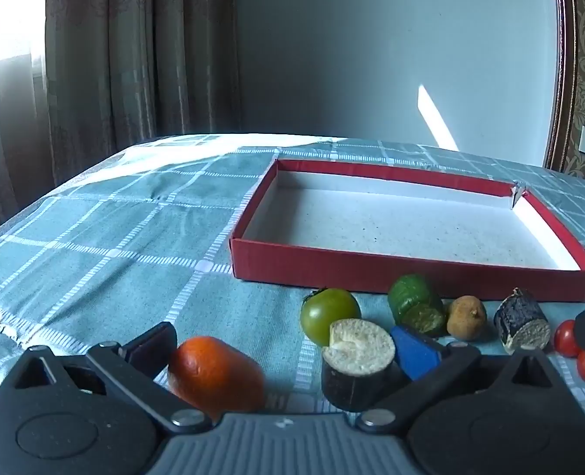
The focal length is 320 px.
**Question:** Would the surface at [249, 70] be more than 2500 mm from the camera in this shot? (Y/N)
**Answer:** N

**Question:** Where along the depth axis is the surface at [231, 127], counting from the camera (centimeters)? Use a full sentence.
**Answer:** The distance between the lens and the surface at [231, 127] is 129.6 cm.

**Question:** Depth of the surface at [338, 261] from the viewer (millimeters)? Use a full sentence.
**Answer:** The surface at [338, 261] sits 205 mm from the camera.

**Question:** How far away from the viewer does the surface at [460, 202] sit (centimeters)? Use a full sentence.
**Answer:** The surface at [460, 202] appears at a camera distance of 35.6 cm.

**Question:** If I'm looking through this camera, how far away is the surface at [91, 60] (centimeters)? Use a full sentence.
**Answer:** The camera sees the surface at [91, 60] at a depth of 65.3 cm.

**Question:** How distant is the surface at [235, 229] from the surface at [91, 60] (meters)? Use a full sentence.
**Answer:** The 3D distance between the surface at [91, 60] and the surface at [235, 229] comes to 0.812 m.

